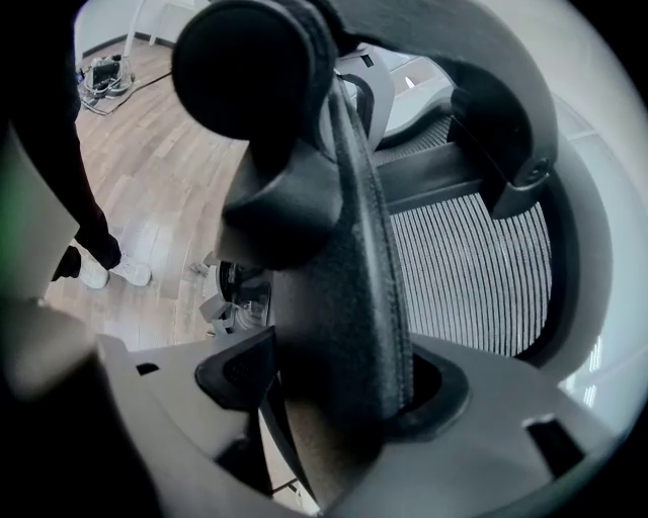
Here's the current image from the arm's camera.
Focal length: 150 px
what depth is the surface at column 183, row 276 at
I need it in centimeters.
65.1

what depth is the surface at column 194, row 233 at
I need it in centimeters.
73.3

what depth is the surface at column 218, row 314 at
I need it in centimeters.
35.7

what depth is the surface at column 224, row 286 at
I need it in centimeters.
27.0

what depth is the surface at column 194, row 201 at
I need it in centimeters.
74.7

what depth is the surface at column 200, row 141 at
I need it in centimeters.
78.2

